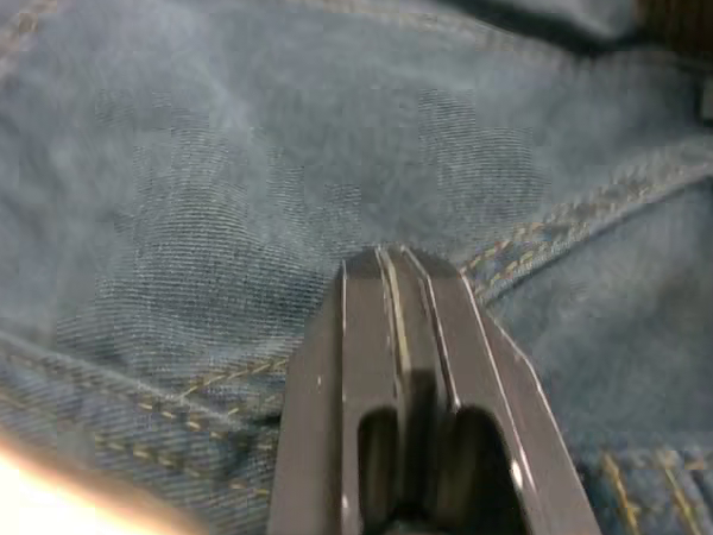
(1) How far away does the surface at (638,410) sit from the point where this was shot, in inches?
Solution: 3.2 in
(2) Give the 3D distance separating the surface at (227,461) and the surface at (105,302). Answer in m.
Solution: 0.045 m
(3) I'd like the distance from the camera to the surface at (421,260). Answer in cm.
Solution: 7.8 cm
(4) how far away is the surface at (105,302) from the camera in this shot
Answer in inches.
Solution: 3.8 in
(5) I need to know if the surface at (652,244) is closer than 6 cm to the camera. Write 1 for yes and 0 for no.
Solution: 0
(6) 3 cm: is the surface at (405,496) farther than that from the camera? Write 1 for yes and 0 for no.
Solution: 1
